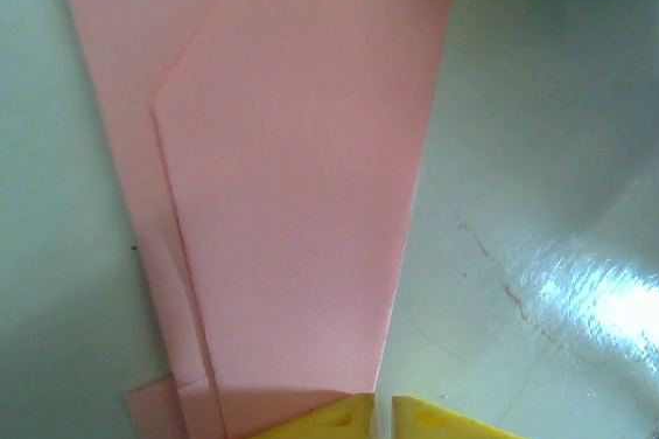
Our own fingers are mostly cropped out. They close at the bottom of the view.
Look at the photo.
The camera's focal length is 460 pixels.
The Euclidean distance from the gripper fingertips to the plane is 48 mm.
